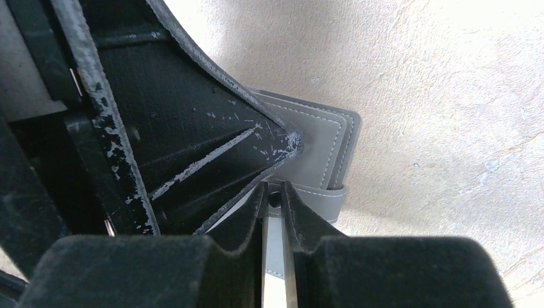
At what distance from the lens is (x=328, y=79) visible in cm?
14.8

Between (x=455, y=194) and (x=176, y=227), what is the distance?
14.2 centimetres

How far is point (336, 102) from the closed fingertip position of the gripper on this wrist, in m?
0.057

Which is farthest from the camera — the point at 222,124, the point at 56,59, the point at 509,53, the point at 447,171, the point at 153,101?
the point at 447,171

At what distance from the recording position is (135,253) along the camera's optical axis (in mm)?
33

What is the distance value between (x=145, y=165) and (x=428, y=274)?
0.244 ft

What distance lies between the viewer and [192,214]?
0.318 feet

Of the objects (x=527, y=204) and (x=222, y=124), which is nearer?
(x=222, y=124)

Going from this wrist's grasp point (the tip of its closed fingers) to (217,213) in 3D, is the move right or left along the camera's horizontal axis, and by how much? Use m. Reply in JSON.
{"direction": "left", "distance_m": 0.019}

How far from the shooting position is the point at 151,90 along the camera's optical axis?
7.3cm

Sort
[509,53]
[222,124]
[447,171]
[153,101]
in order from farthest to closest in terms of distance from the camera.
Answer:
[447,171]
[509,53]
[222,124]
[153,101]

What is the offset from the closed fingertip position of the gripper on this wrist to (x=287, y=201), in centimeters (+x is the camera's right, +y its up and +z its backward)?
(0.6, -0.2, 3.8)

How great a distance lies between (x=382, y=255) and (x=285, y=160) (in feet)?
0.310

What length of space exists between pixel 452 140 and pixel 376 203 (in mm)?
52

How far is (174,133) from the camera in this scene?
0.084m

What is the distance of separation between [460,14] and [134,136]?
0.476 feet

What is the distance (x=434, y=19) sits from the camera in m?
0.128

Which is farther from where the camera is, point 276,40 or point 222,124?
point 276,40

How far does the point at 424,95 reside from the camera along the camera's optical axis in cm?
13.9

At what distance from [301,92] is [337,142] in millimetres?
34

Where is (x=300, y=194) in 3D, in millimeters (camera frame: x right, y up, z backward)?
(13, -21, -162)

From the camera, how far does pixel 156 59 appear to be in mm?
71

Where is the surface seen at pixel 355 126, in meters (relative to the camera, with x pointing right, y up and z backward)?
(0.041, 0.017, -0.149)

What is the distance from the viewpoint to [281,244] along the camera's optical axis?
168mm

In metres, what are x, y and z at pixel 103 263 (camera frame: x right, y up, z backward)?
(-0.020, -0.012, -0.032)

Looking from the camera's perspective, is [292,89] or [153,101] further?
[292,89]

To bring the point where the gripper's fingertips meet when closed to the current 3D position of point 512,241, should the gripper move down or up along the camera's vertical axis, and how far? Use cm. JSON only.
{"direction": "down", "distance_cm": 3.0}
